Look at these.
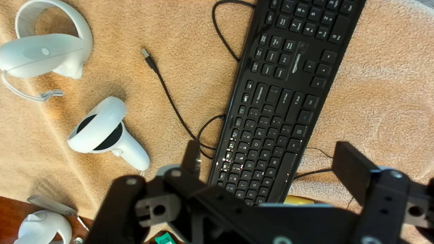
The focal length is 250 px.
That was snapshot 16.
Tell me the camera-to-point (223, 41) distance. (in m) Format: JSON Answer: {"result_m": 0.350}
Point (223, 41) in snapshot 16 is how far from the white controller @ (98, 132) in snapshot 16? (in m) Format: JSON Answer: {"result_m": 0.208}
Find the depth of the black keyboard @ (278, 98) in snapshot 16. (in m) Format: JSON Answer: {"result_m": 0.360}
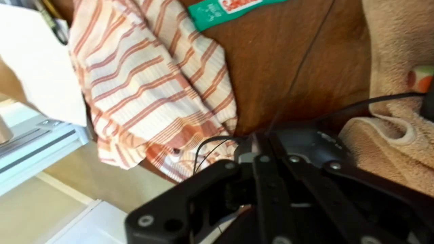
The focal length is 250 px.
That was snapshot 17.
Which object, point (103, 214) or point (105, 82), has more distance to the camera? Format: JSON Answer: {"result": "point (103, 214)"}
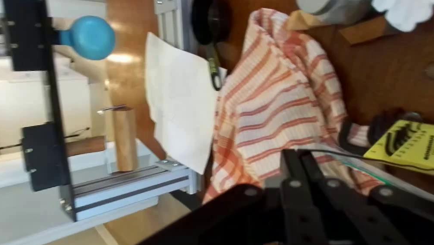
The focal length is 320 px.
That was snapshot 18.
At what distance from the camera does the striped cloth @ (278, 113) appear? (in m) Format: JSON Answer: {"result_m": 0.443}
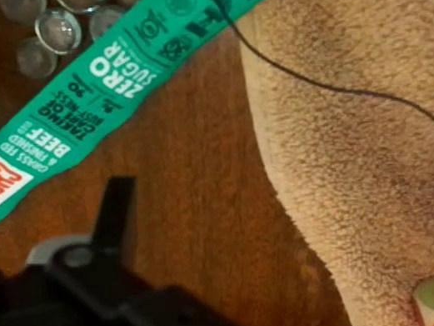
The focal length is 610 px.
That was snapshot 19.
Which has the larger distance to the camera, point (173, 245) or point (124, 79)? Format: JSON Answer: {"result": "point (173, 245)"}
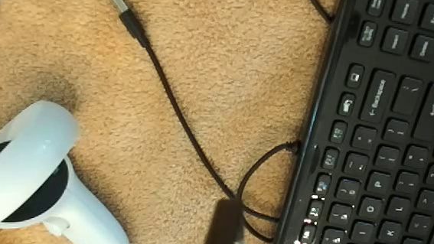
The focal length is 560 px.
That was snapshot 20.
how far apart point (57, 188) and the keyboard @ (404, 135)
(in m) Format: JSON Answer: {"result_m": 0.231}
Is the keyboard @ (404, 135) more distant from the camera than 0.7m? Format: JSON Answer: {"result": false}
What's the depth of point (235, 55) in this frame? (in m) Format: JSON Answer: {"result_m": 0.376}
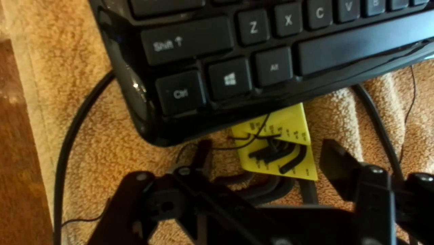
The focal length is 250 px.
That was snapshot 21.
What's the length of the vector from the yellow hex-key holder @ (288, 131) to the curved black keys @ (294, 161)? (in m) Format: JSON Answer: {"result_m": 0.020}
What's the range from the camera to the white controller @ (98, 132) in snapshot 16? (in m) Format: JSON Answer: {"result_m": 0.323}
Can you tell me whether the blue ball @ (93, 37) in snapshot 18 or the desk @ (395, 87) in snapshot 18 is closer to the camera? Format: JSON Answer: {"result": "desk"}
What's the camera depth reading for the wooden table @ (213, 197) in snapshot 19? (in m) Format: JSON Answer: {"result_m": 0.267}
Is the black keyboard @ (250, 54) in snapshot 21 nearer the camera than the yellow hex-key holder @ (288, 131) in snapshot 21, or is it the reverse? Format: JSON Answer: {"result": "black keyboard"}
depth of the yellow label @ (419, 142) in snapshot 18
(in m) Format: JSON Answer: {"result_m": 0.329}
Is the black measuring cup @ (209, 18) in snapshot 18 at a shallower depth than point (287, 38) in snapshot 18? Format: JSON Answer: {"result": false}
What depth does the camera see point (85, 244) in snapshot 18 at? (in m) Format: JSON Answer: {"result_m": 3.579}
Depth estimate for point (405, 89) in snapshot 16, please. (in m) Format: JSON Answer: {"result_m": 0.375}
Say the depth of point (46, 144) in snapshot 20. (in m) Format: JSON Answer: {"result_m": 0.354}
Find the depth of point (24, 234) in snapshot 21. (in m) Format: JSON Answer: {"result_m": 0.139}
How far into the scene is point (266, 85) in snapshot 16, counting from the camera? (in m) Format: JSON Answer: {"result_m": 0.353}
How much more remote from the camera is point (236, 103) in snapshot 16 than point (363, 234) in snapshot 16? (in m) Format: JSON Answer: {"result_m": 0.288}
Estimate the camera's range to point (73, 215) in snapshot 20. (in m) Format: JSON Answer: {"result_m": 0.397}
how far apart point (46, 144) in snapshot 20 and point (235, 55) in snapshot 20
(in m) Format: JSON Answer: {"result_m": 0.130}
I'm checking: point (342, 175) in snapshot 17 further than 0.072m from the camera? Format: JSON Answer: {"result": true}
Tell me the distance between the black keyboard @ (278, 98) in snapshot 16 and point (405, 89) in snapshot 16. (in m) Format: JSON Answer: {"result_m": 0.195}
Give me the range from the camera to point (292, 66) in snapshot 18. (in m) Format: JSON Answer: {"result_m": 0.442}
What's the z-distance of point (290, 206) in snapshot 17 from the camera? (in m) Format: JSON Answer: {"result_m": 0.087}
